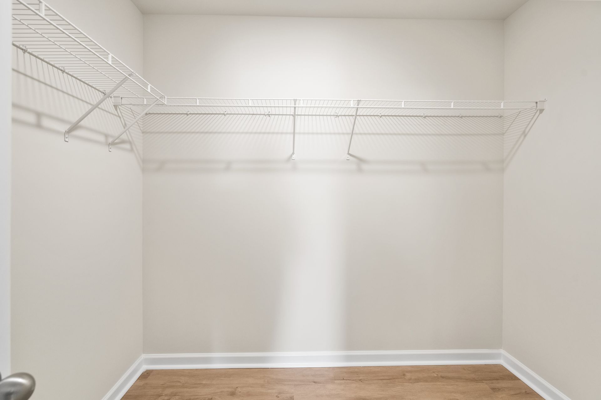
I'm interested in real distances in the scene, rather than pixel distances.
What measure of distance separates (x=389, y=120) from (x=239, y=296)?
5.50 feet

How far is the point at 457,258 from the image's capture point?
236 centimetres

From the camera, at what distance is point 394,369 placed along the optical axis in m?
2.26

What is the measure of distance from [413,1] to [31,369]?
285 centimetres

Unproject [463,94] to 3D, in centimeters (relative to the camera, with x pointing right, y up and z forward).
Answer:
(120, 77, 235)

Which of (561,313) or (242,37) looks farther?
(242,37)

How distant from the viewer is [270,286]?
2314 mm

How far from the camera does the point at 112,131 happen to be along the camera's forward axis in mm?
1911

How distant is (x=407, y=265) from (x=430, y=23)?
5.85 feet

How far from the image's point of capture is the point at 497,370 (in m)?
2.25

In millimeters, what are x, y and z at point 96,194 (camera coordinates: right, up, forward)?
(-1109, 32, 1746)

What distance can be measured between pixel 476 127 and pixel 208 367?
2.61m

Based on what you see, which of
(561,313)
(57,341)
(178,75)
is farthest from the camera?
(178,75)

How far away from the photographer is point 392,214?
2348 millimetres

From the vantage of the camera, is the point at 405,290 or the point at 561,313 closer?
the point at 561,313

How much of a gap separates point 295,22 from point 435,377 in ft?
8.73

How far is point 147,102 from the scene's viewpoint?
2.21m

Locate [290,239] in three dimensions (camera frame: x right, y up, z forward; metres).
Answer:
(-0.08, -0.29, 2.32)

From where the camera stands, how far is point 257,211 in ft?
7.59

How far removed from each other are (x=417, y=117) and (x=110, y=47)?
2034mm

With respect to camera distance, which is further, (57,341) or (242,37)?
(242,37)

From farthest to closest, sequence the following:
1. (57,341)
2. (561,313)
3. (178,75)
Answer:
(178,75)
(561,313)
(57,341)

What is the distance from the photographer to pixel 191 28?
228 centimetres
